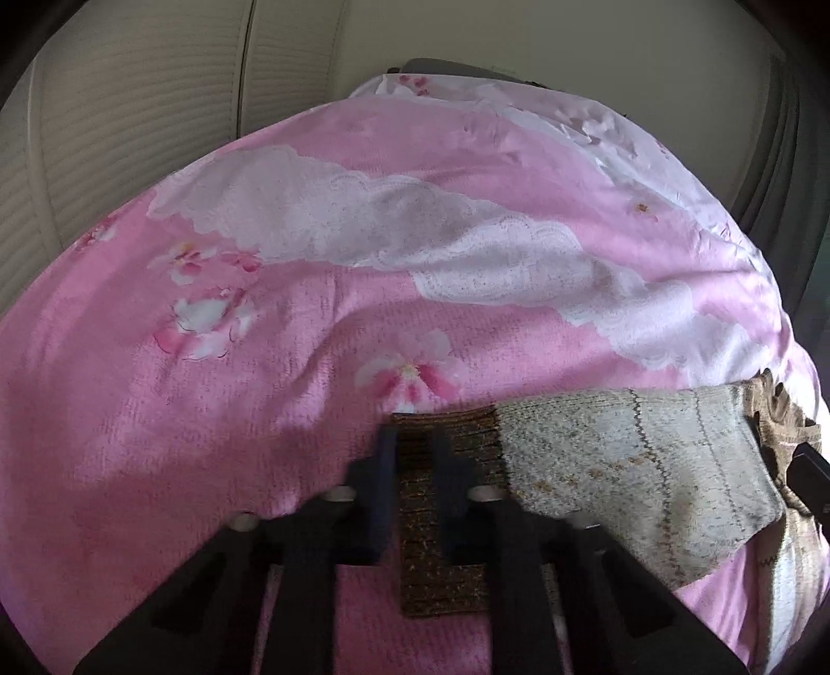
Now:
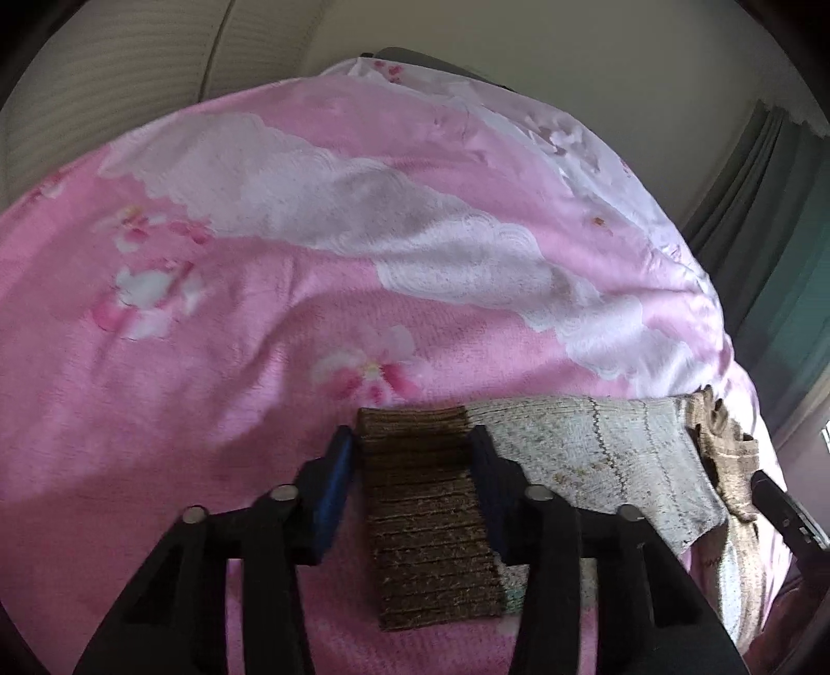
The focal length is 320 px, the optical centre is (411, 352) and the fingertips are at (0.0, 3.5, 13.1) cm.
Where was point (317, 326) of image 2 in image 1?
[359, 337]
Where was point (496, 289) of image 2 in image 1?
[535, 288]
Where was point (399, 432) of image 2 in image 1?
[429, 434]
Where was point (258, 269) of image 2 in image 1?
[303, 290]
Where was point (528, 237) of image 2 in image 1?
[567, 232]
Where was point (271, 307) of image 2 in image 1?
[317, 324]
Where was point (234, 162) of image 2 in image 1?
[275, 193]
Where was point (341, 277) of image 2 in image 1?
[380, 291]
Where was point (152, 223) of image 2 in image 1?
[204, 256]
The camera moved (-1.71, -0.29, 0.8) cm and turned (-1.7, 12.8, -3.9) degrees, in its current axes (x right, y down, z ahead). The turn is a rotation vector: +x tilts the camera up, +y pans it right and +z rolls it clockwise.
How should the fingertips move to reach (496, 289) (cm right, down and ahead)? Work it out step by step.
In image 1: (535, 288)
Lens distortion: too large to triangulate
Depth ≈ 20.7 cm
Right of the camera ≈ 5.7 cm
Down from the camera ≈ -4.2 cm
Offset = (right, down, depth) - fingertips = (5.7, -4.2, 20.7) - (0.0, 3.5, 13.1) = (5.7, -7.7, 7.6) cm
Between the fingers? no
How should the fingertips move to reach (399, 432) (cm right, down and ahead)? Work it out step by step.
In image 1: (429, 434)
Lens distortion: small
Corrected for the turn = (429, 434) rotated by (1.7, -12.8, 3.9) degrees = (352, 424)
Parallax in x = 352 - 399 = -47 px
Pixels from centre = 352 - 411 = -59 px
Depth = (focal length · move right - pixels from centre · move ahead) / parallax = (320 · (-1.71) - (-59) · 0.8) / (-47) = (-547.2 - (-47.2)) / (-47) = -500 / (-47) = 10.6 cm
Right of the camera = (x - centre x) · depth / focal length = (399 - 411) · 10.6 / 320 = -0.4 cm
Down from the camera = (y - centre y) · depth / focal length = (432 - 352) · 10.6 / 320 = 2.6 cm
Offset = (right, down, depth) - fingertips = (-0.4, 2.6, 10.6) - (0.0, 3.5, 13.1) = (-0.4, -0.9, -2.5) cm
Between the fingers? maybe
